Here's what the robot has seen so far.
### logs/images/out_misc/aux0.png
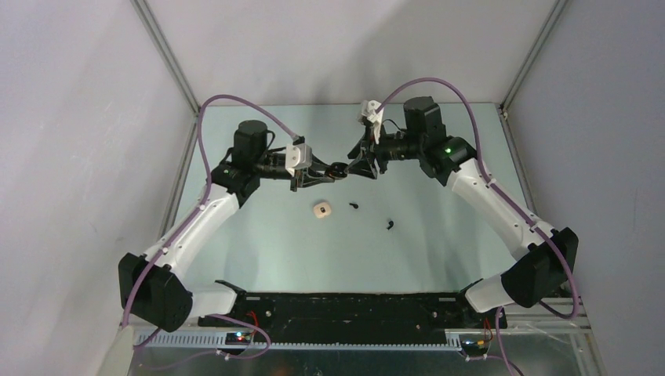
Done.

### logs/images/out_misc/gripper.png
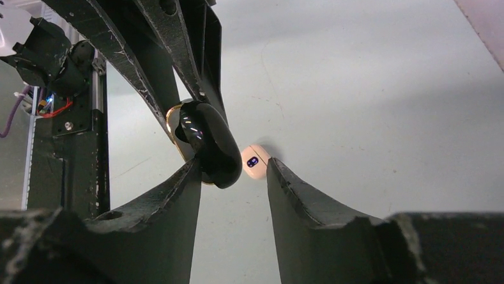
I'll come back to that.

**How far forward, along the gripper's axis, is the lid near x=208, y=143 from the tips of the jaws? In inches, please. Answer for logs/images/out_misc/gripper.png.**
0.3 inches.

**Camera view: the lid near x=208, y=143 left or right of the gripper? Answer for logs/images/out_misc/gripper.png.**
Left.

